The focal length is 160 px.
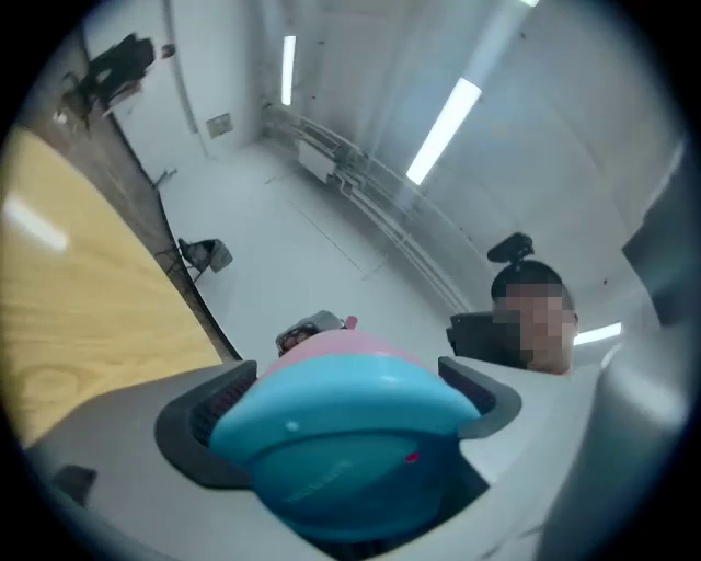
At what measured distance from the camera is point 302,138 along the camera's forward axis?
2811 millimetres

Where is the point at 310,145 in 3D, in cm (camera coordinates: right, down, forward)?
(-79.3, -270.6, 280.6)

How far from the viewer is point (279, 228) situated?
283.8 centimetres

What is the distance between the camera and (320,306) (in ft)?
8.446

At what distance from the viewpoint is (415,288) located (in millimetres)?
3095

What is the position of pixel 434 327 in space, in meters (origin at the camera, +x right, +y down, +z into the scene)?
(1.623, 0.944, 2.916)

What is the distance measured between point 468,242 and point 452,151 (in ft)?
4.958

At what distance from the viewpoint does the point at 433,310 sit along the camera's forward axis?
3032mm

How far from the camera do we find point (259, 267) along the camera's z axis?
8.296 ft

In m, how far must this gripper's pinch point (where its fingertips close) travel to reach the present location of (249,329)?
2.681

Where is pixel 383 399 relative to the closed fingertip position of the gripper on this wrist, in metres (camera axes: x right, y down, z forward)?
(0.005, -0.007, -0.055)

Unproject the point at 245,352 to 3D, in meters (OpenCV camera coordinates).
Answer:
(-1.518, 1.092, 2.087)

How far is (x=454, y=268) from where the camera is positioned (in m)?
3.072

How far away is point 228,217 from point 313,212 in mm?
1675

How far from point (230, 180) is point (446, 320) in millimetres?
5523

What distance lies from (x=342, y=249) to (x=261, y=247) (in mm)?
1433

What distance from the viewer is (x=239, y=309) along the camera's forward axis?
2.255 meters

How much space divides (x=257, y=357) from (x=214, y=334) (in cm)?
74.9

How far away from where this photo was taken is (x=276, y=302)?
2.434 metres

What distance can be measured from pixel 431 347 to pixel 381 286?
1486 millimetres

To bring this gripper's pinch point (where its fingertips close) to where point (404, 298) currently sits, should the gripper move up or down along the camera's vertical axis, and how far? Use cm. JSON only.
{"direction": "down", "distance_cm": 32.8}

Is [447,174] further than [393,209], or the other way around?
[393,209]

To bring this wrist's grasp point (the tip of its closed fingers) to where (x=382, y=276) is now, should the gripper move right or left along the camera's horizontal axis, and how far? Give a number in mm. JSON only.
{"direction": "right", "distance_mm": 602}
